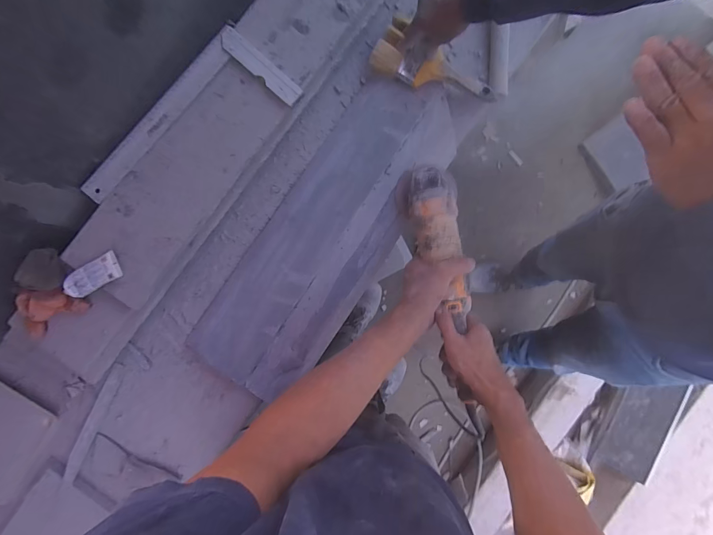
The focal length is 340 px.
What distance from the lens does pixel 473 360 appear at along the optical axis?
45.3 cm

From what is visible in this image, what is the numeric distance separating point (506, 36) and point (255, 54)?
0.451 meters

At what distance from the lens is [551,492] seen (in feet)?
1.140

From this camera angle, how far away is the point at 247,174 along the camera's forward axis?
59.0cm

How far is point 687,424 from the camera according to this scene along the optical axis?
3.977 feet

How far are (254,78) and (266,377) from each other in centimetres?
51.0

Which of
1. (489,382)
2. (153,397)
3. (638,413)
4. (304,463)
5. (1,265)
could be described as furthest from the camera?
(638,413)

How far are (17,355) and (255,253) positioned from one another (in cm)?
47.7

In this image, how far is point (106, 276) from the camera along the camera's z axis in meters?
0.542

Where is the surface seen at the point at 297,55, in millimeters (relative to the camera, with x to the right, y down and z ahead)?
(-99, -354, 569)

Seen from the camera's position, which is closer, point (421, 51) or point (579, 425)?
point (421, 51)

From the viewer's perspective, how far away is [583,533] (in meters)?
0.316

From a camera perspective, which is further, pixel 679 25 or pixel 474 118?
pixel 679 25

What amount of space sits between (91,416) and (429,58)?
892 mm

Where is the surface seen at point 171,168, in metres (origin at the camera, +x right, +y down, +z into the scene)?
(-0.303, -0.161, 0.556)

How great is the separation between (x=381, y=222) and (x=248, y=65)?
337 mm

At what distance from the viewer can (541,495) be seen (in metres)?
0.351

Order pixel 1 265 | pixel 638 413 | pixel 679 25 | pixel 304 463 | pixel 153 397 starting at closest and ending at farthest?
pixel 304 463 → pixel 1 265 → pixel 153 397 → pixel 679 25 → pixel 638 413

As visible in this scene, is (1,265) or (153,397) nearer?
(1,265)

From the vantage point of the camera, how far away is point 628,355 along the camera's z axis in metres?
0.621

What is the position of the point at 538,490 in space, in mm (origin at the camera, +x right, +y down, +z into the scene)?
(190, 232, 355)

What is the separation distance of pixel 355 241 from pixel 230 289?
9.47 inches

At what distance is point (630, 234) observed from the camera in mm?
512
